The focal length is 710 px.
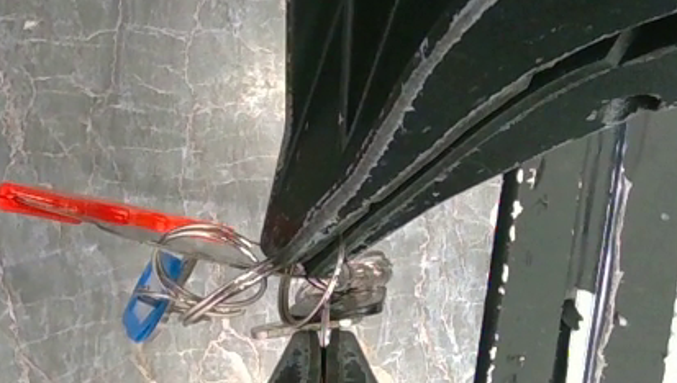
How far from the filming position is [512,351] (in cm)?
36.3

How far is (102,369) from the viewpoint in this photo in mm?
293

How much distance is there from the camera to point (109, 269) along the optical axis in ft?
0.966

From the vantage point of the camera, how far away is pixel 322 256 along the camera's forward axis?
0.146 m

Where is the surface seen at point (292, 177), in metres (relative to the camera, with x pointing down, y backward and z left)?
(-0.003, -0.147, 0.009)

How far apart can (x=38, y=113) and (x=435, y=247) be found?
0.616 ft

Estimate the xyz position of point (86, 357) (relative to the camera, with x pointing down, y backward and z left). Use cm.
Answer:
(7.0, -29.1, 10.6)

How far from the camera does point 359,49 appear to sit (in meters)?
0.126

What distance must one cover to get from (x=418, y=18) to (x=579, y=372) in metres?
0.309

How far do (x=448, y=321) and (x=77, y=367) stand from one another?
175mm

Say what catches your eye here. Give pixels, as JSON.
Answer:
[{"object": "blue tag", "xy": [151, 305]}]

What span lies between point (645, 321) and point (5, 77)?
34.0 centimetres

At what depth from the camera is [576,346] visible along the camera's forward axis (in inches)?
14.77

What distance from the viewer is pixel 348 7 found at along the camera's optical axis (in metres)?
0.125

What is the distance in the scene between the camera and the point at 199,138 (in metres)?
0.308

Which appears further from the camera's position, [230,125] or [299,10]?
[230,125]

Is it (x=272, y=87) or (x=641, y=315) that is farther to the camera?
(x=641, y=315)

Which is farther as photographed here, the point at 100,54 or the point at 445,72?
the point at 100,54
